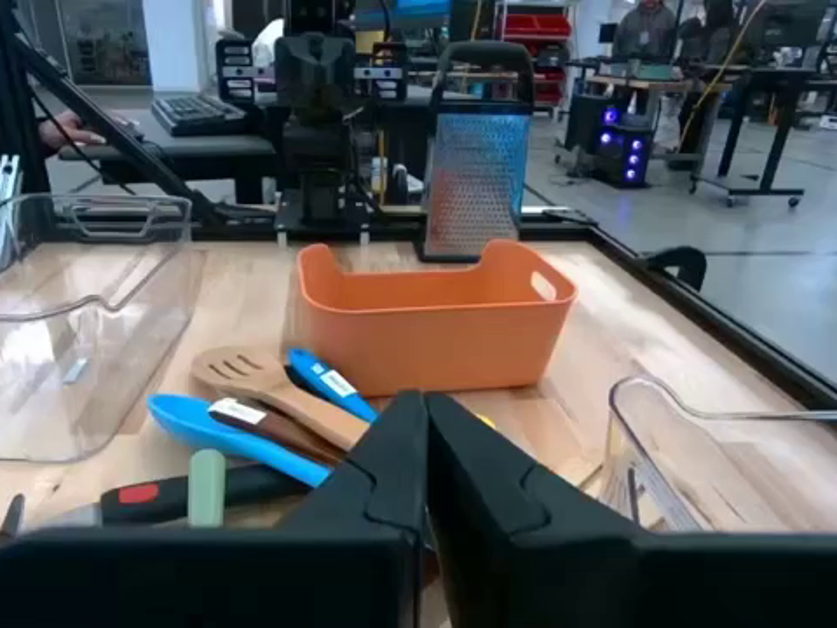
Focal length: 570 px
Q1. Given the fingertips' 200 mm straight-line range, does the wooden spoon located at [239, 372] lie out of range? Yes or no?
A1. yes

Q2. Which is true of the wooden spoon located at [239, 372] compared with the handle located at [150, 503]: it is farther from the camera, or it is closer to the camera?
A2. farther

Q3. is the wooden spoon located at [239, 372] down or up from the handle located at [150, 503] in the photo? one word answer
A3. up

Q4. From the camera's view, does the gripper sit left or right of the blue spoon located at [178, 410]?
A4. right

